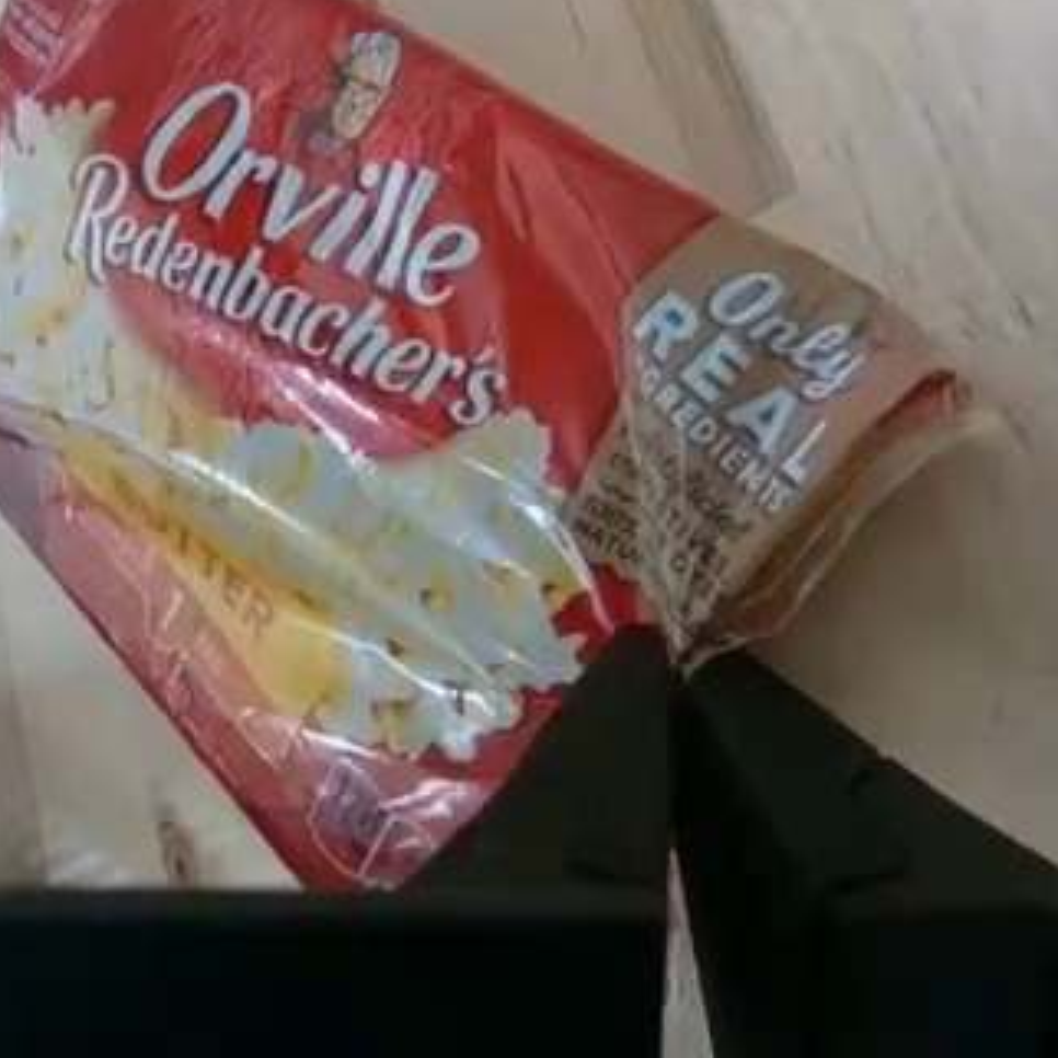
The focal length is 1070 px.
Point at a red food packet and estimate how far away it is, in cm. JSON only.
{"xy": [405, 405], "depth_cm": 11.4}
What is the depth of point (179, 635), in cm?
13.0
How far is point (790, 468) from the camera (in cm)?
9.6
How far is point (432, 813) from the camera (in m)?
0.112
